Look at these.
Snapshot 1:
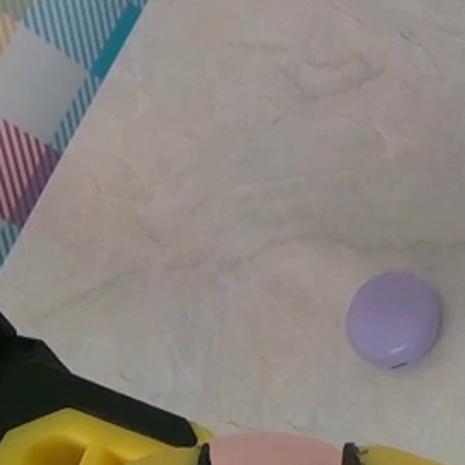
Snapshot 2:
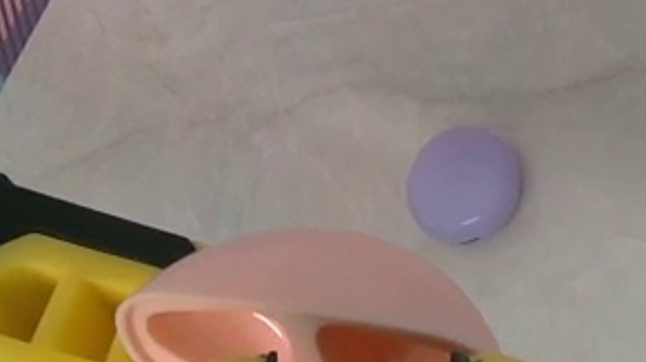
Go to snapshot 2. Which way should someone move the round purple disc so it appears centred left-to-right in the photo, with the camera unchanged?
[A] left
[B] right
[A]
